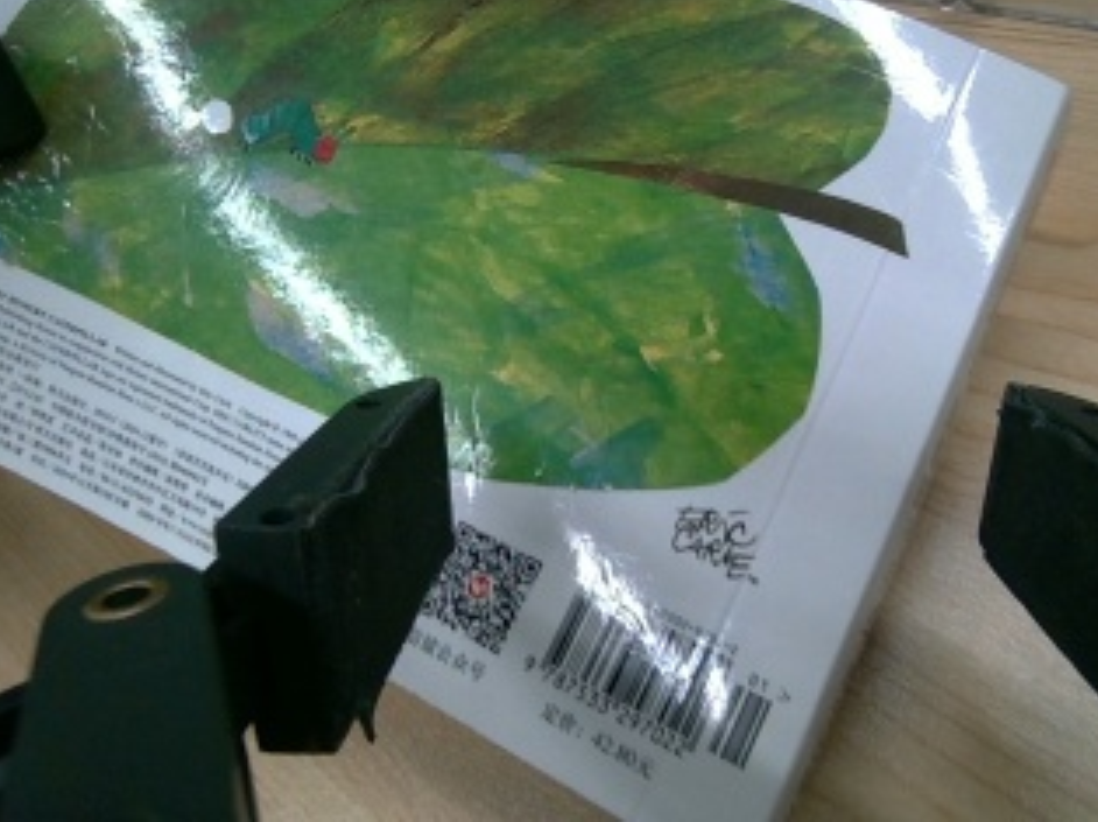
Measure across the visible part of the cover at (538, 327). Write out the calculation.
Real size ≈ 15.0 cm
Edges: (50, 137), (920, 476)
Size in the image = sqrt((920 - 50)^2 + (476 - 137)^2) = 934 px
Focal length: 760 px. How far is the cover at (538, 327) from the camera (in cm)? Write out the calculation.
Depth = focal length * real size / size in the image = 760 * 15.0 / 934 = 12.2 cm
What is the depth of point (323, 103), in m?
0.126
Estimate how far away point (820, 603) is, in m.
0.104
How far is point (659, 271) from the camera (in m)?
0.116
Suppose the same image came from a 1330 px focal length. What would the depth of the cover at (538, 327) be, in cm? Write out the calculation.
Depth = focal length * real size / size in the image = 1330 * 15.0 / 934 = 21.4 cm
